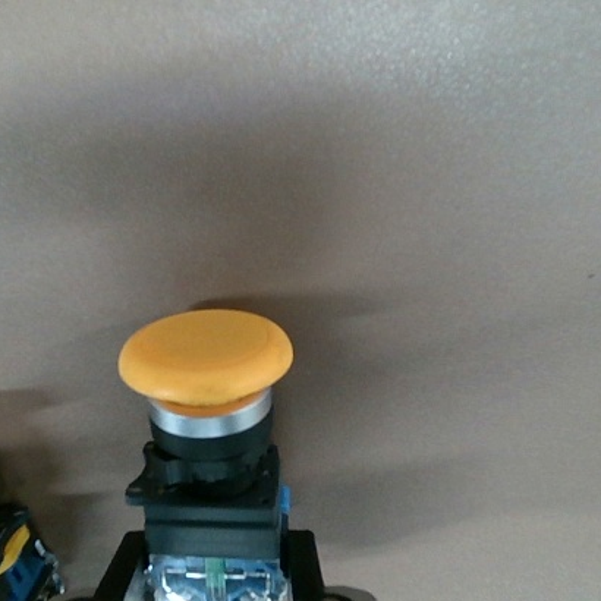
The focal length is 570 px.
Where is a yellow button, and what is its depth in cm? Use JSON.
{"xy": [201, 358], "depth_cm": 12.7}
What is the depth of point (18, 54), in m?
0.126
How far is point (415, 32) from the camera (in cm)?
12.0
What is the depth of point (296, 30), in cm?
12.1
